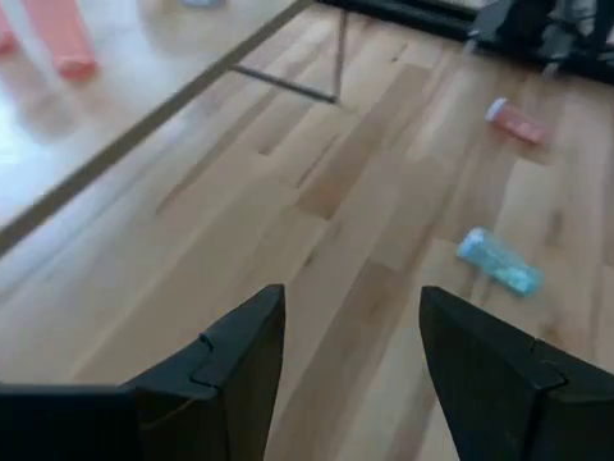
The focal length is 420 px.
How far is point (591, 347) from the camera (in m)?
0.305
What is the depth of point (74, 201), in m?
0.366
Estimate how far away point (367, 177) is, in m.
0.400
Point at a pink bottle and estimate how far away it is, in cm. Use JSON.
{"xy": [56, 21], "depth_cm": 22.0}
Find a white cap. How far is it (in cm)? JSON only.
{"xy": [500, 101], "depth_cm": 44.6}
